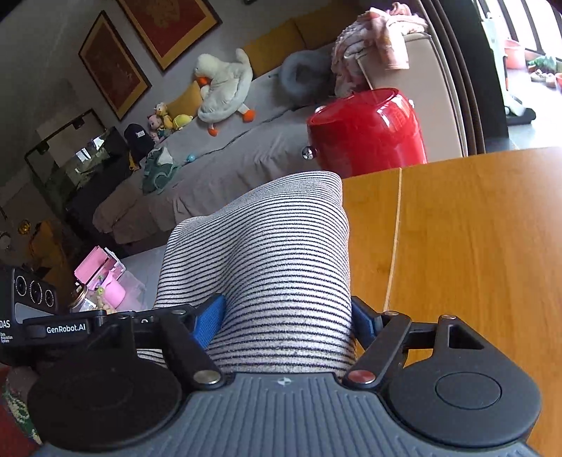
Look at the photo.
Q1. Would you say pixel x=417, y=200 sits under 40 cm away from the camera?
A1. yes

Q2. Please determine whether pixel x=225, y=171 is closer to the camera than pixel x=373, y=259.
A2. no

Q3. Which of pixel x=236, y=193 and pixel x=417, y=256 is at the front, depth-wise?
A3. Looks like pixel x=417, y=256.

